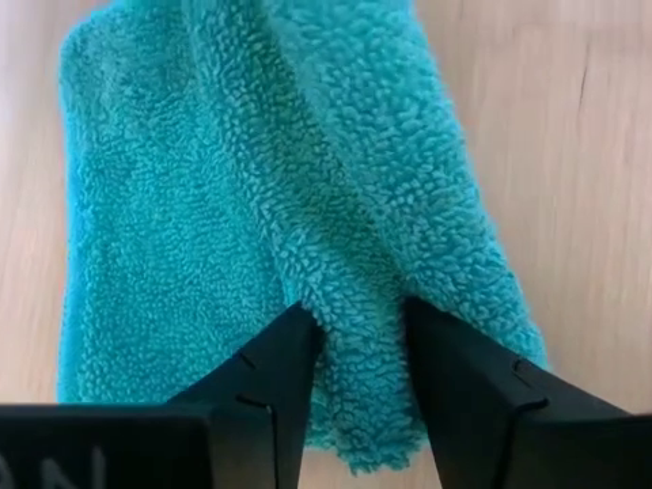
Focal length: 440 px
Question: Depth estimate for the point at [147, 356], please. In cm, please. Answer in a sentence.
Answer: The range from the camera to the point at [147, 356] is 11.0cm.

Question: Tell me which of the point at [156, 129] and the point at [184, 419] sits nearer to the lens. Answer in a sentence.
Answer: Of the two, the point at [156, 129] and the point at [184, 419], the one nearest the camera is the point at [184, 419].

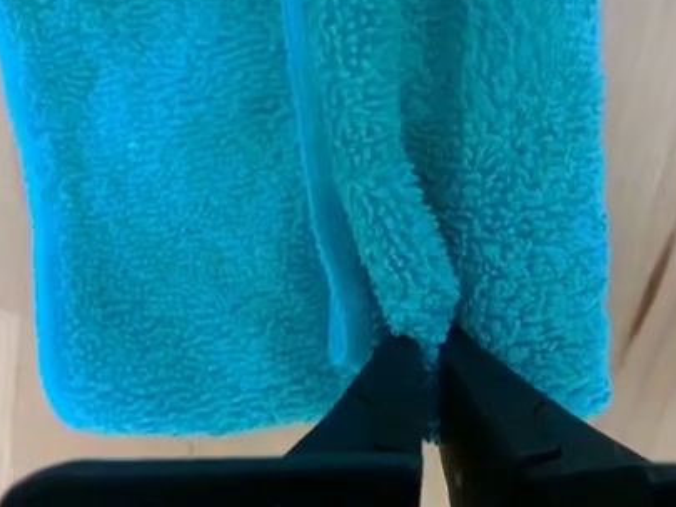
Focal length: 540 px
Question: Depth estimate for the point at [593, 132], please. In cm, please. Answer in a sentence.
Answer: The range from the camera to the point at [593, 132] is 10.4cm.

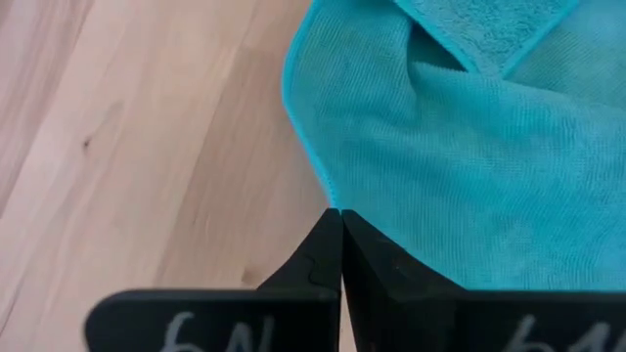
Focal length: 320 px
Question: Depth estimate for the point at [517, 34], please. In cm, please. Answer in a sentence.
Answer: The range from the camera to the point at [517, 34] is 17.7cm.

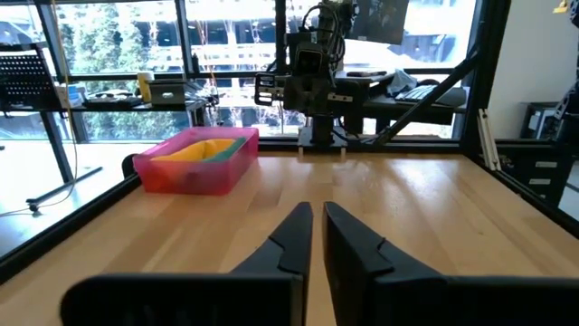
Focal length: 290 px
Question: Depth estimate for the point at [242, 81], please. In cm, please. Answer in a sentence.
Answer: The range from the camera to the point at [242, 81] is 281.7cm.

